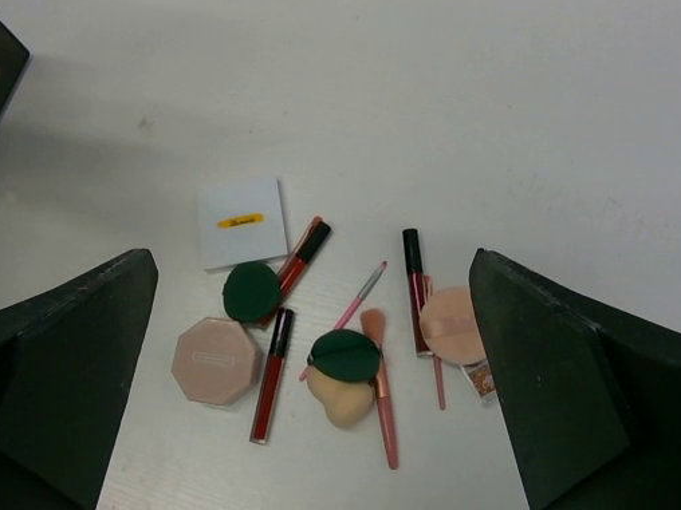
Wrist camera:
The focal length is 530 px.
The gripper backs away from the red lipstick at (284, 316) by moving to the right.
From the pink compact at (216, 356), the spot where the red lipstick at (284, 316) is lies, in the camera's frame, 5.1 cm to the right, 2.5 cm up and 2.5 cm forward.
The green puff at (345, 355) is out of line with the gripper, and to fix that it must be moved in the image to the left.
